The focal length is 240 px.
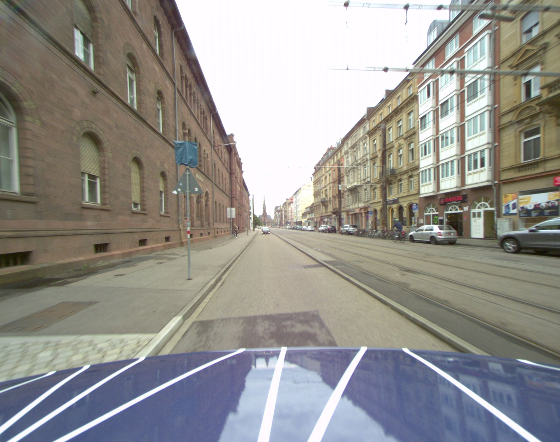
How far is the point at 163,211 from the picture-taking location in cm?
1594

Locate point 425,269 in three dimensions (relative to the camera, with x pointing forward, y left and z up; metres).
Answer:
(7.84, -4.94, -1.66)

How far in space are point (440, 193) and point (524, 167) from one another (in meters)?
7.30

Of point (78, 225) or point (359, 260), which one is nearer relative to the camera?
point (78, 225)

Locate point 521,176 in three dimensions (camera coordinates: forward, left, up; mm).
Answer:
(15278, -15837, 2917)

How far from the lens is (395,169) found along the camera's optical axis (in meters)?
30.3

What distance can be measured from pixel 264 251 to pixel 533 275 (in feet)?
40.1

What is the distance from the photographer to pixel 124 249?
10.6 m

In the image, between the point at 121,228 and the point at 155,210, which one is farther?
the point at 155,210

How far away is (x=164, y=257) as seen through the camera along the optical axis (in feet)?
39.5

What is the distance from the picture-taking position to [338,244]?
1879 cm

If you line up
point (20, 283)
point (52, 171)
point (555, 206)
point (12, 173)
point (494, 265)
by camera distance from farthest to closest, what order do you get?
point (555, 206) > point (494, 265) > point (52, 171) > point (12, 173) > point (20, 283)

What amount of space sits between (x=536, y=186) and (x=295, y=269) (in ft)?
55.0

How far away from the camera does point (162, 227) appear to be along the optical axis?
15.0 metres

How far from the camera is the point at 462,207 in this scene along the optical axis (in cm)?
2101

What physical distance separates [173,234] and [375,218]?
1182 inches

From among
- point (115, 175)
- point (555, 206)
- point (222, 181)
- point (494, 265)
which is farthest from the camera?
point (222, 181)

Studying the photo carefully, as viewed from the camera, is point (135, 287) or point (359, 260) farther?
point (359, 260)

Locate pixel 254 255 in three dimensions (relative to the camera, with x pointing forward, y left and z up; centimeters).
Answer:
(1417, 156, -208)

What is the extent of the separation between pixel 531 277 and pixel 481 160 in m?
15.3

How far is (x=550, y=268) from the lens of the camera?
7.91 meters

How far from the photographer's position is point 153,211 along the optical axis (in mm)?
13838

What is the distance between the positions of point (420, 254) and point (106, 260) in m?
13.9
